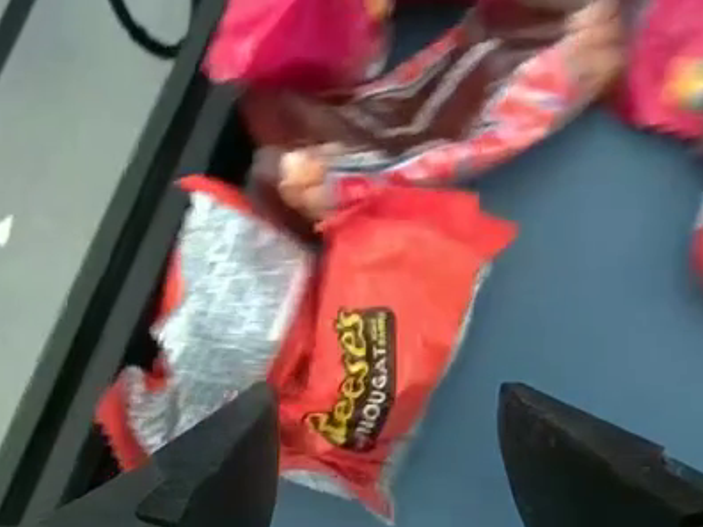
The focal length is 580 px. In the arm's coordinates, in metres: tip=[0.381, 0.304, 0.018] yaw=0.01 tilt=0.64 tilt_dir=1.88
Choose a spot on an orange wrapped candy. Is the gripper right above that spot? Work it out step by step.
Orange wrapped candy: at (364, 355)
Spot straight below the gripper: (394, 418)
Gap right in the image ≈ -0.006 m
Gap up in the image ≈ 0.012 m
Image right, in the arm's axes = (cos(yaw), sin(yaw)) = (cos(0.01), sin(0.01)) = (1.000, 0.010)
Image up, in the arm's axes = (-sin(yaw), cos(yaw)) = (-0.010, 1.000)
Move = gap right × image right + gap up × image up = -0.006 × (1.000, 0.010) + 0.012 × (-0.010, 1.000) = (-0.006, 0.012) m
Goal = tip + move = (0.381, 0.304) + (-0.006, 0.012) = (0.375, 0.316) m
Distance to move = √((-0.006)² + 0.012²) = 0.013 m
Lined up (within 0.02 m)? 0.013 < 0.02, so yes
